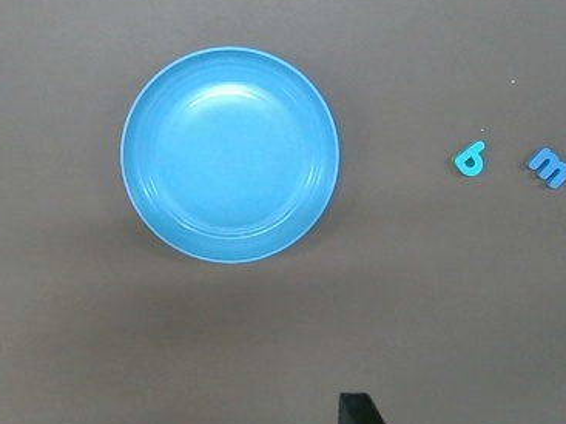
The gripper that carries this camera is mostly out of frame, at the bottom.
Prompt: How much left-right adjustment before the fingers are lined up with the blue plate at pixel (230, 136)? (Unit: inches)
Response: Estimate: 1.4 inches right.

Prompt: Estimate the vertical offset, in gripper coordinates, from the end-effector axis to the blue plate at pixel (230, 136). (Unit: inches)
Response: Go 2.7 inches up.

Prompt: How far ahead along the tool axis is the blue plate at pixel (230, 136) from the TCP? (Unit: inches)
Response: 15.8 inches forward.

